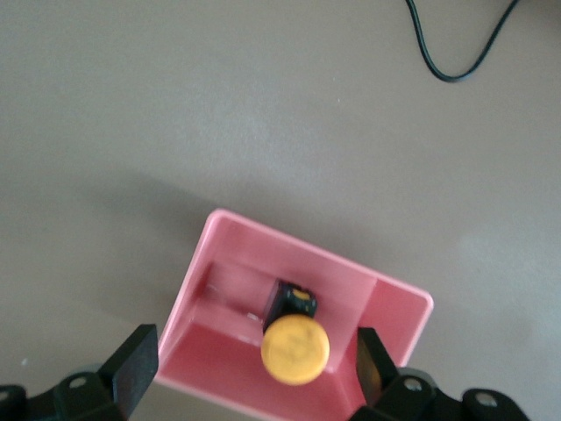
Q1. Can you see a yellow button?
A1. Yes

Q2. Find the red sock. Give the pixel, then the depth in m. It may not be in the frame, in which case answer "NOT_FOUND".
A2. NOT_FOUND

